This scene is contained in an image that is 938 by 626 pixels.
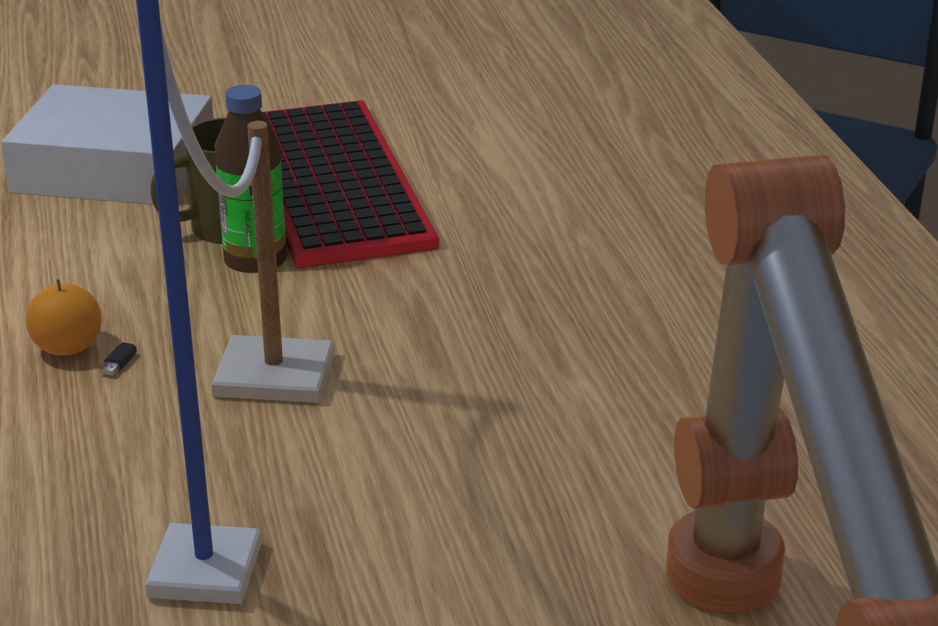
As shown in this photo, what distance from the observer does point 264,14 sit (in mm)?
2033

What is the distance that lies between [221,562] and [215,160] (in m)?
0.469

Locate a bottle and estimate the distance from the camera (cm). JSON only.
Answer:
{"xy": [231, 171], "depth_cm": 147.7}

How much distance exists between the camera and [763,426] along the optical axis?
108.4 cm

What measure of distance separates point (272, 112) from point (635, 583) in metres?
0.771

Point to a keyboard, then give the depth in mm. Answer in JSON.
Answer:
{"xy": [344, 188], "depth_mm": 1626}

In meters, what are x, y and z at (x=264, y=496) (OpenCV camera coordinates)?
(-0.147, 0.132, 1.257)

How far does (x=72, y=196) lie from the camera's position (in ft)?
5.394

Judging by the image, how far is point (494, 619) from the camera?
1.145 metres

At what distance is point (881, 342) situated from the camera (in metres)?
1.431

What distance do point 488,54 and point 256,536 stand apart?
875 mm

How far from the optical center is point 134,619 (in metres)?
1.145

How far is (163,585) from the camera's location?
1154mm

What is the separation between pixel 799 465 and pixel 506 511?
0.736 feet

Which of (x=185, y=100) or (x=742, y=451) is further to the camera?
(x=185, y=100)

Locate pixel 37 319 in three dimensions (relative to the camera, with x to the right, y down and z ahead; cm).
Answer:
(-34.3, 0.5, 138.4)

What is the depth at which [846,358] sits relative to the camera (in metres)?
0.936

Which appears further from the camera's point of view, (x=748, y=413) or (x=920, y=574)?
(x=748, y=413)

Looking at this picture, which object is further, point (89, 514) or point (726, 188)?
point (89, 514)
